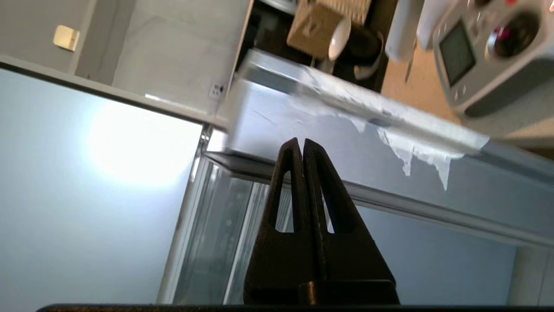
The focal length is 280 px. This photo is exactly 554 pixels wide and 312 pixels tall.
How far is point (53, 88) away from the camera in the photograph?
59.7 cm

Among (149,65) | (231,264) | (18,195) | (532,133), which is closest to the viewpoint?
(532,133)

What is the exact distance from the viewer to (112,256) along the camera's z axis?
2.047 ft

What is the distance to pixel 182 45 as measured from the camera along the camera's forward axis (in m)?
1.304

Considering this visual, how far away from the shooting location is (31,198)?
23.18 inches

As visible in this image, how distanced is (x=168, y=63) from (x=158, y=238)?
91.8 cm

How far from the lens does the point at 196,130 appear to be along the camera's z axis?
2.277ft

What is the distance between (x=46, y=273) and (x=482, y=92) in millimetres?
851

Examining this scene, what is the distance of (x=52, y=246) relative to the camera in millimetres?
599

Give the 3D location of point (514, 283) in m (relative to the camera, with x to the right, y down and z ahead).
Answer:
(0.835, 0.449, 0.974)

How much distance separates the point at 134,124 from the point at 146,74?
0.739 m

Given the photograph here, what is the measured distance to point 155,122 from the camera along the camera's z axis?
0.661 m

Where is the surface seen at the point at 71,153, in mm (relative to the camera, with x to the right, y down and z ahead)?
(-452, -7, 607)

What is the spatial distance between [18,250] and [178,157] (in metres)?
0.375

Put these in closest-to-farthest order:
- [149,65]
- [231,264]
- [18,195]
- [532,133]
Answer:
[532,133] → [18,195] → [231,264] → [149,65]

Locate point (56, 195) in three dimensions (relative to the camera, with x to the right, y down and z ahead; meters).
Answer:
(-0.481, 0.085, 0.600)

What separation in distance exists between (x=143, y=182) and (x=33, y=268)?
11.10 inches

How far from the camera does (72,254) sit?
60.6cm

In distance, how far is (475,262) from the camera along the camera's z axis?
3.085 feet

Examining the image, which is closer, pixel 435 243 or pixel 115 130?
pixel 115 130

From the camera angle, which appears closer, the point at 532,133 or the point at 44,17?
the point at 532,133

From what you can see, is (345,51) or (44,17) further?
(44,17)

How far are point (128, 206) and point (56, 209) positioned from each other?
145 millimetres
